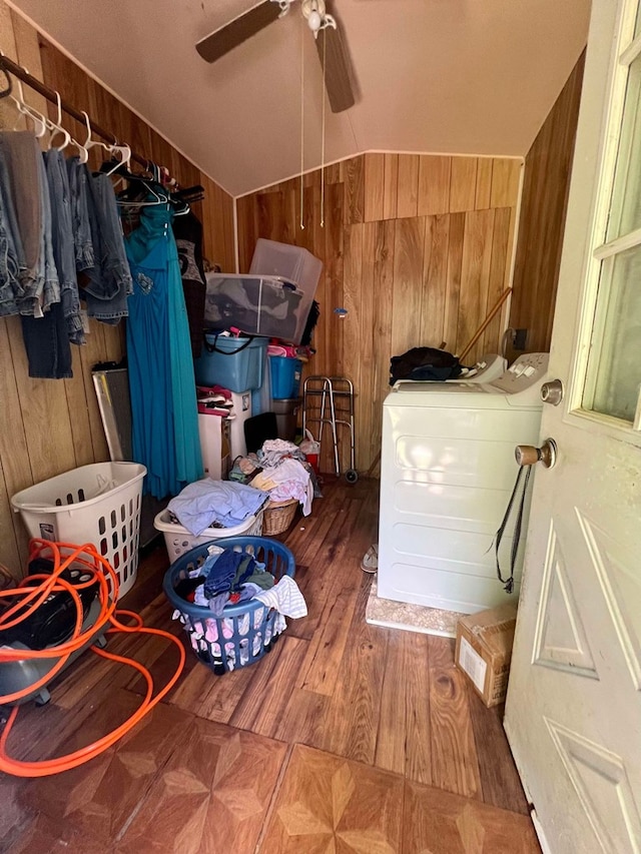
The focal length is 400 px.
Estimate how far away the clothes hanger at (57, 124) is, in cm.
129.9
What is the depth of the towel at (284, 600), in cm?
137.5
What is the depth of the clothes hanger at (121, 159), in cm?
156.0
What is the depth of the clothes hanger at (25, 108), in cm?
126.6
